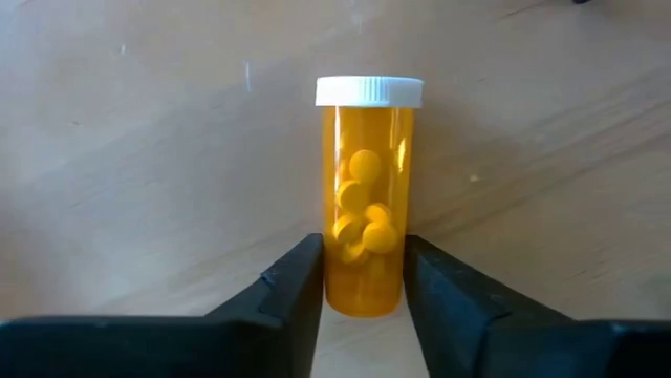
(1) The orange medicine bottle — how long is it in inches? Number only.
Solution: 2.5
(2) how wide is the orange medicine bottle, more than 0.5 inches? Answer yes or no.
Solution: Yes.
